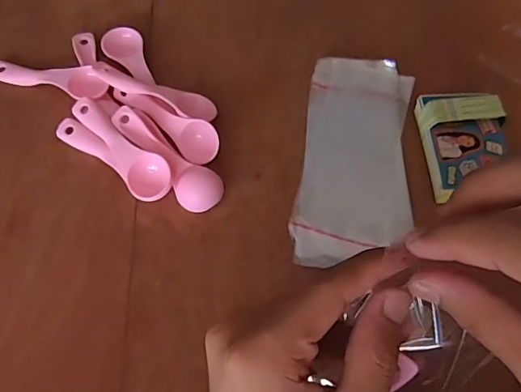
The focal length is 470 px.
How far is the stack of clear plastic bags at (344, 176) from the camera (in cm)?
41.1
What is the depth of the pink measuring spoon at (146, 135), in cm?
39.9
